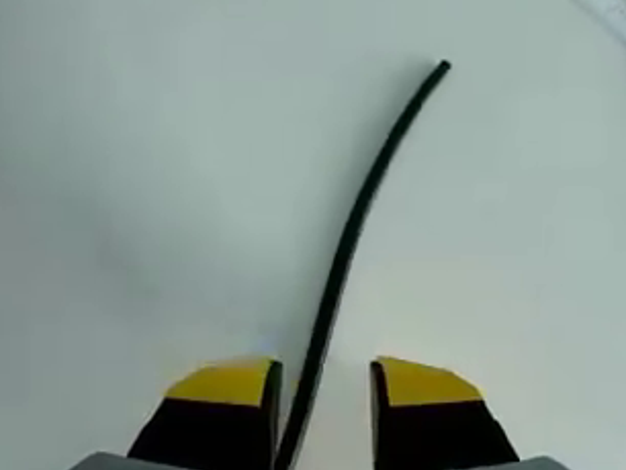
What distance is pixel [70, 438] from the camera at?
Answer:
12.8 cm
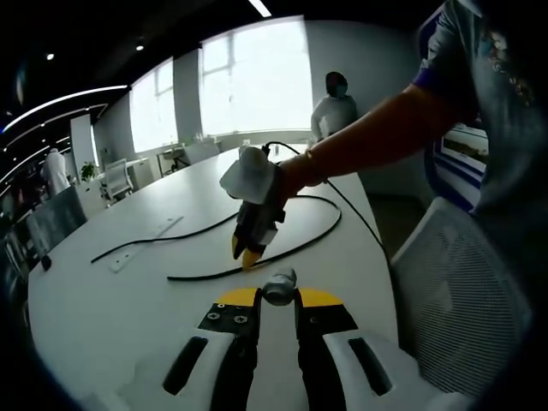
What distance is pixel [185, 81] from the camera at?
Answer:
252.8 cm
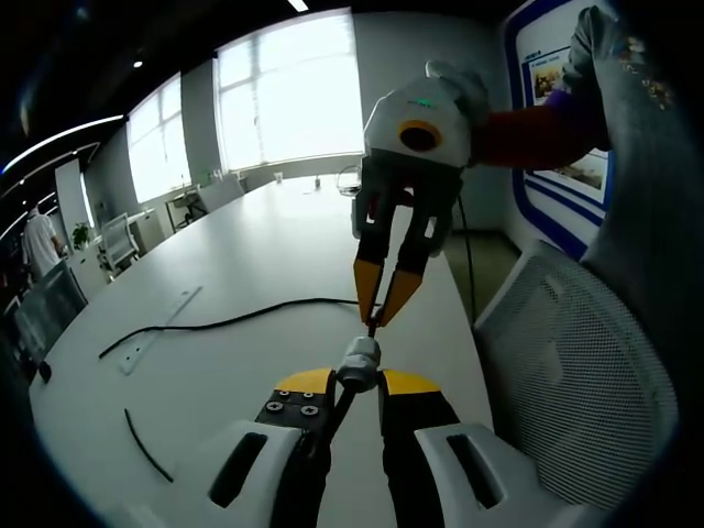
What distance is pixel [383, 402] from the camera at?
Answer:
8.6 cm
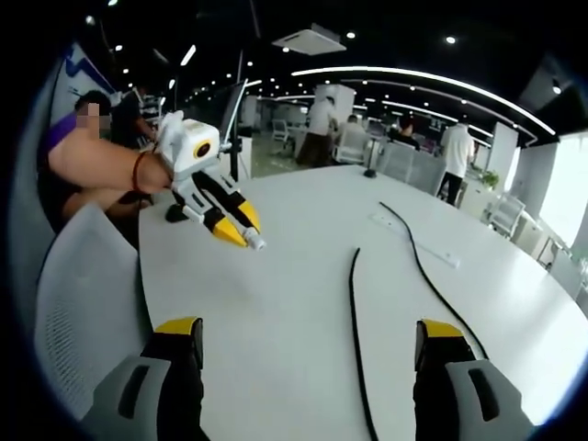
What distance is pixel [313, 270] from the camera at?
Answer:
34.8 cm
